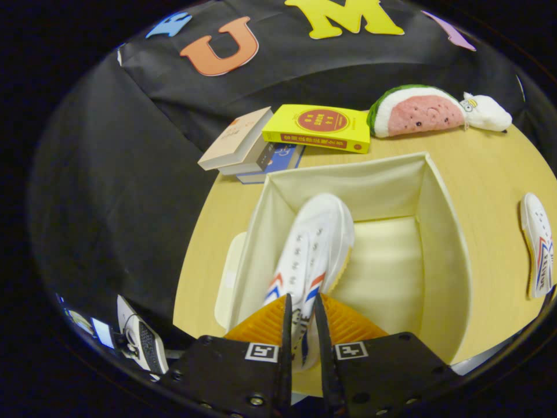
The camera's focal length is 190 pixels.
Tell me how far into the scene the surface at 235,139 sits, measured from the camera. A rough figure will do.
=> 47 cm
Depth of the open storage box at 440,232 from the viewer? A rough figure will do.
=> 13 cm
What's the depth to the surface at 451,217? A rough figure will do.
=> 10 cm
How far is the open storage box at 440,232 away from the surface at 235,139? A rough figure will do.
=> 50 cm
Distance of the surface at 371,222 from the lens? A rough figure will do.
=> 28 cm
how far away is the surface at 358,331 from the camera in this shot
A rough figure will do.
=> 7 cm
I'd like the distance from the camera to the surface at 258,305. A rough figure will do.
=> 15 cm
